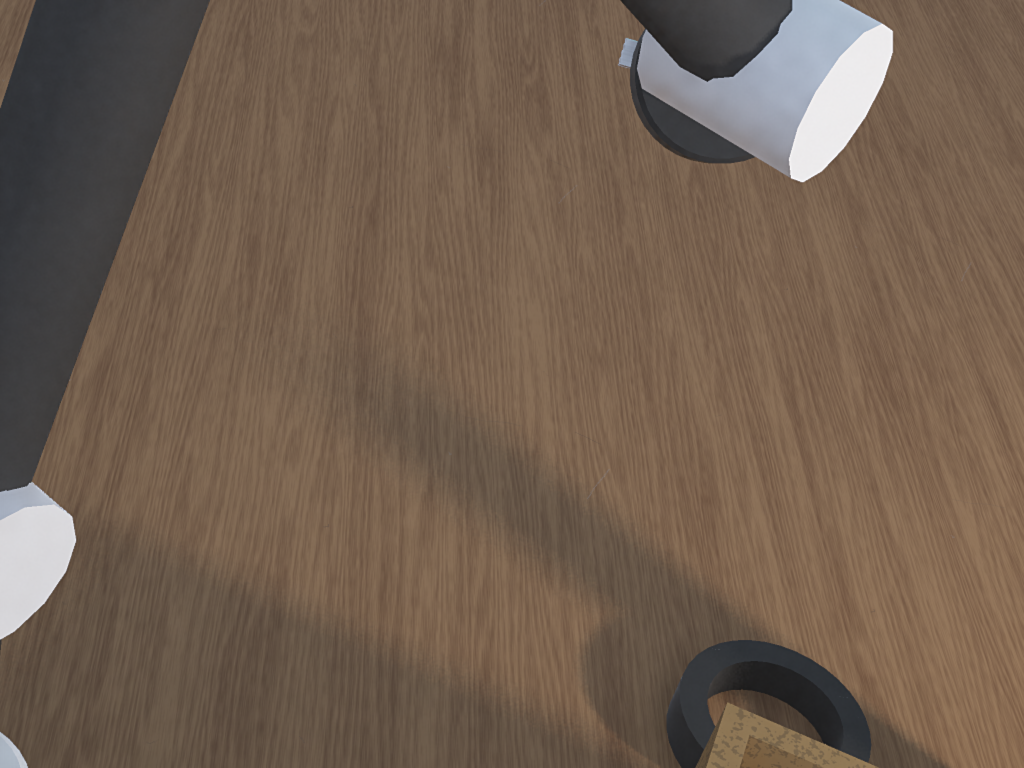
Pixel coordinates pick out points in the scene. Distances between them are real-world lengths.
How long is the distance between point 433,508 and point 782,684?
225 mm

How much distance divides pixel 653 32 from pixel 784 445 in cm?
54.3

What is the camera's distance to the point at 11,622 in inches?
25.52

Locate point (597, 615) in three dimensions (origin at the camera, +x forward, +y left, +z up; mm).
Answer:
(969, -48, -131)

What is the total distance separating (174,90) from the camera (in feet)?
1.873

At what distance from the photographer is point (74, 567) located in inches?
35.48

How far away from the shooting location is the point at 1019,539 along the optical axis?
112.0 centimetres

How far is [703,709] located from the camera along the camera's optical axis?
2.951ft

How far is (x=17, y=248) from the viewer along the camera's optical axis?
57.0 centimetres

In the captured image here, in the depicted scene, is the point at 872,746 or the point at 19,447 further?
the point at 872,746

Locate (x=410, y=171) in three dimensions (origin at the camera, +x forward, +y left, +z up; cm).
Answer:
(128.8, 7.6, 16.0)

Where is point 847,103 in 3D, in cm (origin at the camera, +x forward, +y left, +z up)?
(66.0, -13.0, 10.8)

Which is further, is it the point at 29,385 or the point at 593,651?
the point at 593,651

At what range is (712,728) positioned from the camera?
2.921ft

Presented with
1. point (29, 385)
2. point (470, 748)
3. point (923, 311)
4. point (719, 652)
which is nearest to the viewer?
point (29, 385)

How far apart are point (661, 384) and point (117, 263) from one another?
0.369 m

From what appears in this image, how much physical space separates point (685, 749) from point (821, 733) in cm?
9.2

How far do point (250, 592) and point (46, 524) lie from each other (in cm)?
29.6

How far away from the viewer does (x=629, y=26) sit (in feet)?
5.174

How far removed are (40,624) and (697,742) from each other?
341mm

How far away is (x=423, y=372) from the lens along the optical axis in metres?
1.103

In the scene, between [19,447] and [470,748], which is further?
[470,748]

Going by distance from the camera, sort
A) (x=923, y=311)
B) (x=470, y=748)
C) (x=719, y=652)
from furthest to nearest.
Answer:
(x=923, y=311), (x=719, y=652), (x=470, y=748)
